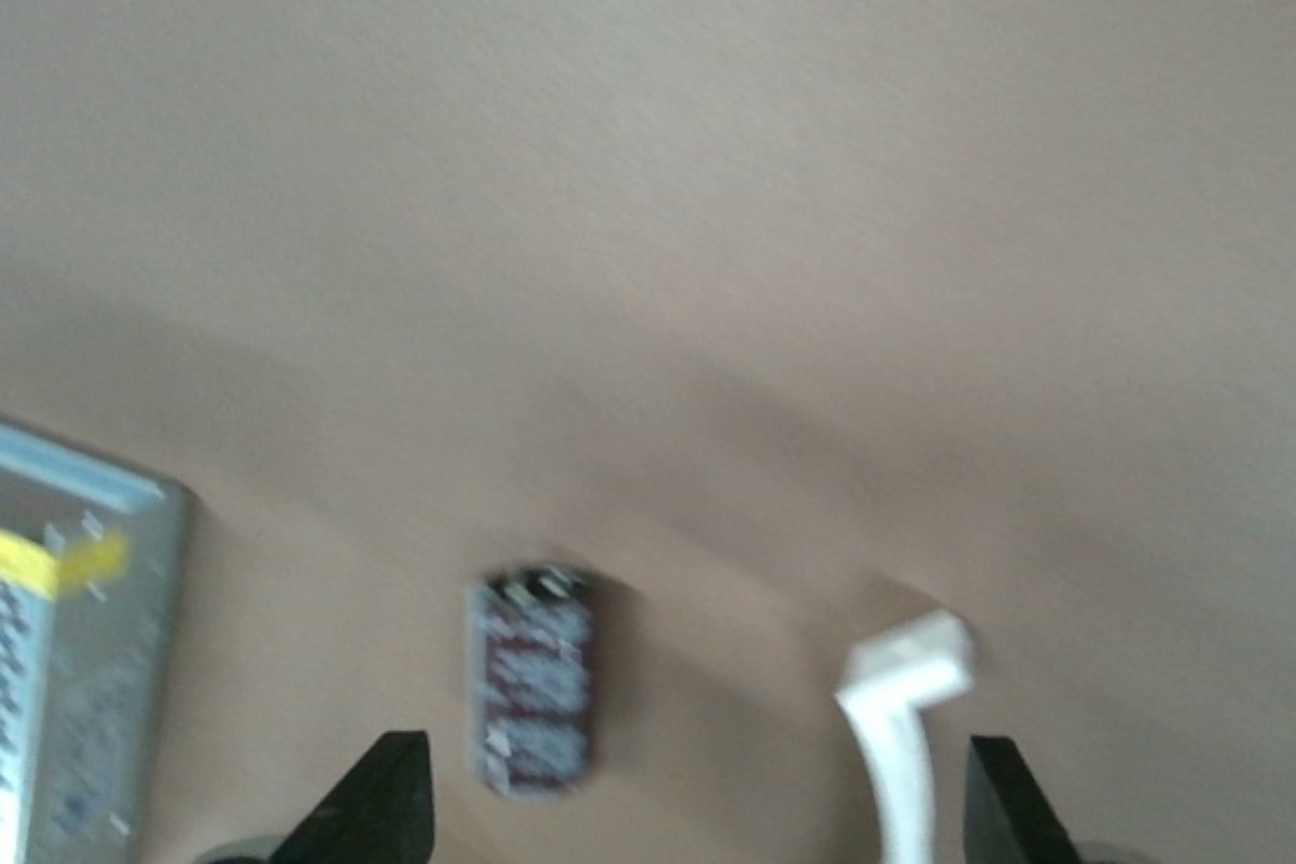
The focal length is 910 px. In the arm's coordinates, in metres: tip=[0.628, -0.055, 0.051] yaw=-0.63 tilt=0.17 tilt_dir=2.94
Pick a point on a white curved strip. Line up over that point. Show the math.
White curved strip: pixel (911, 666)
Where the gripper would land: (745, 666)
Offset right in the picture ≈ 0.038 m
Offset up in the picture ≈ 0.012 m
Picture right, in the arm's axes = (cos(yaw), sin(yaw)) = (cos(-0.63), sin(-0.63)) = (0.808, -0.589)
Picture up, in the arm's axes = (-sin(yaw), cos(yaw)) = (0.589, 0.808)
Move = offset right * picture right + offset up * picture up = 0.038 * (0.808, -0.589) + 0.012 * (0.589, 0.808) = (0.038, -0.013) m
Target = tip + move = (0.628, -0.055) + (0.038, -0.013) = (0.666, -0.068) m
Distance to move = sqrt(0.038^2 + (-0.013)^2) = 0.040 m
Lined up already (within 0.02 m)? 0.040 >= 0.02, so no
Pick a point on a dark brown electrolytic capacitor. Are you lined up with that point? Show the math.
Dark brown electrolytic capacitor: pixel (531, 629)
Where the gripper would land: (745, 666)
Offset right in the picture ≈ -0.044 m
Offset up in the picture ≈ 0.016 m
Picture right, in the arm's axes = (cos(yaw), sin(yaw)) = (cos(-0.63), sin(-0.63)) = (0.808, -0.589)
Picture up, in the arm's axes = (-sin(yaw), cos(yaw)) = (0.589, 0.808)
Move = offset right * picture right + offset up * picture up = -0.044 * (0.808, -0.589) + 0.016 * (0.589, 0.808) = (-0.026, 0.039) m
Target = tip + move = (0.628, -0.055) + (-0.026, 0.039) = (0.602, -0.016) m
Distance to move = sqrt((-0.026)^2 + 0.039^2) = 0.047 m
Lined up (within 0.02 m)? 0.047 >= 0.02, so no
